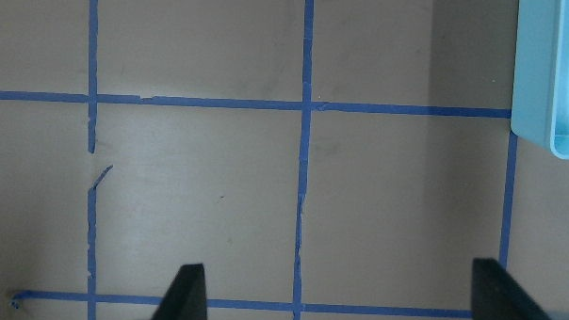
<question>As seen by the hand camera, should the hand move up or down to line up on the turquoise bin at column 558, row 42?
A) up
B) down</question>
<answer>A)</answer>
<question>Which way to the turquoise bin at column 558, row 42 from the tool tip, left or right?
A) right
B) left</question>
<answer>A)</answer>
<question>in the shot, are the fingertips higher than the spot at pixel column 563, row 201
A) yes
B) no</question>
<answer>B)</answer>
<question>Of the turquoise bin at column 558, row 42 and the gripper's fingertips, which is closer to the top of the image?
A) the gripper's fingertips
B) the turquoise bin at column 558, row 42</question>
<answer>B)</answer>
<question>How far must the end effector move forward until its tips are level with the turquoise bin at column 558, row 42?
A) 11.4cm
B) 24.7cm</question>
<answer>B)</answer>
